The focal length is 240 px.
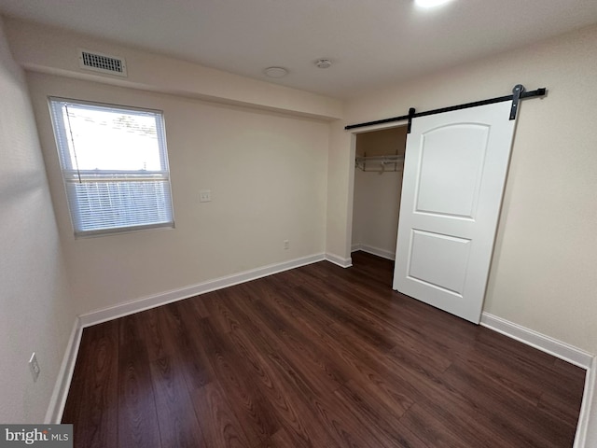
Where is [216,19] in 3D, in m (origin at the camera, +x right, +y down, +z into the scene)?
(-0.53, -1.34, 1.58)

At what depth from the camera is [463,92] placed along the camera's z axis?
7.23 ft

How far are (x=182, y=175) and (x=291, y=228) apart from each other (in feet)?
5.23

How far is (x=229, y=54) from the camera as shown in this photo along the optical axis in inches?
80.7

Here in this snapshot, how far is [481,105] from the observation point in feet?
6.80

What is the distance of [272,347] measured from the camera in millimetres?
1974

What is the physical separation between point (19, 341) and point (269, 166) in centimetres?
254

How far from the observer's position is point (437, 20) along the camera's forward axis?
1.56m

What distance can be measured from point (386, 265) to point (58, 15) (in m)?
4.16

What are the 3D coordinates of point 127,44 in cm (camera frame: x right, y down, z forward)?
(-134, -140, 189)

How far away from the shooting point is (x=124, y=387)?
1.59 m

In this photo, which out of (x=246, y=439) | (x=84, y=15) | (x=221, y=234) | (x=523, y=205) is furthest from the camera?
(x=221, y=234)

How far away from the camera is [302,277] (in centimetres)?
329

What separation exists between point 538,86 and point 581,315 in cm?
174

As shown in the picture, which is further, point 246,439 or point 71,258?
point 71,258

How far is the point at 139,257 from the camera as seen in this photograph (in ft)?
7.89

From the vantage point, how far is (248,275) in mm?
3186

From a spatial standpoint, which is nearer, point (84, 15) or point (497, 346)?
point (84, 15)

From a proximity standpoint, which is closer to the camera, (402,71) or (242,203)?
(402,71)

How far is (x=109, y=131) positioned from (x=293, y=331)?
7.89ft

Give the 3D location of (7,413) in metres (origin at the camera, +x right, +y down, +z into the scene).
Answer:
(-1.10, 0.72, 0.91)

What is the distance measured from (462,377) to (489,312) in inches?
34.0

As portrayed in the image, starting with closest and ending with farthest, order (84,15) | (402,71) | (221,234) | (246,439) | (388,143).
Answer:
(246,439) < (84,15) < (402,71) < (221,234) < (388,143)
